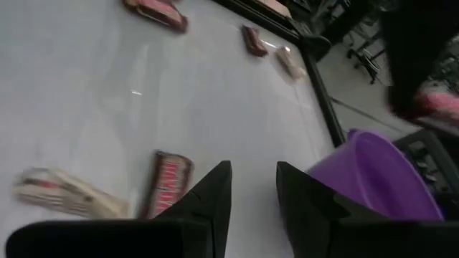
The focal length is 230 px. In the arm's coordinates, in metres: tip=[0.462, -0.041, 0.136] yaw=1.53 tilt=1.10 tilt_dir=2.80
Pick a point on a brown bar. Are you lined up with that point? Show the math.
Brown bar: pixel (168, 180)
Spot straight below the gripper: (163, 234)
Gap right in the image ≈ -0.010 m, ignoring height (the point only appears right of the landing spot because of the viewpoint)
Gap up in the image ≈ 0.039 m
Image right, in the arm's axes = (cos(yaw), sin(yaw)) = (cos(1.53), sin(1.53)) = (0.041, 0.999)
Image up, in the arm's axes = (-sin(yaw), cos(yaw)) = (-0.999, 0.041)
Move = gap right * image right + gap up * image up = -0.010 * (0.041, 0.999) + 0.039 * (-0.999, 0.041) = (-0.039, -0.008) m
Target = tip + move = (0.462, -0.041) + (-0.039, -0.008) = (0.423, -0.049) m
Length of the move = sqrt((-0.039)^2 + (-0.008)^2) = 0.040 m
Lined up (within 0.02 m)? 0.040 >= 0.02, so no
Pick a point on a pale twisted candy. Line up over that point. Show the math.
Pale twisted candy: pixel (65, 193)
Spot straight below the gripper: (163, 234)
Gap right in the image ≈ -0.081 m
Gap up in the image ≈ 0.013 m
Image right, in the arm's axes = (cos(yaw), sin(yaw)) = (cos(1.53), sin(1.53)) = (0.041, 0.999)
Image up, in the arm's axes = (-sin(yaw), cos(yaw)) = (-0.999, 0.041)
Move = gap right * image right + gap up * image up = -0.081 * (0.041, 0.999) + 0.013 * (-0.999, 0.041) = (-0.016, -0.080) m
Target = tip + move = (0.462, -0.041) + (-0.016, -0.080) = (0.446, -0.121) m
Length of the move = sqrt((-0.016)^2 + (-0.080)^2) = 0.082 m
Already lined up (within 0.02 m)? 0.082 >= 0.02, so no
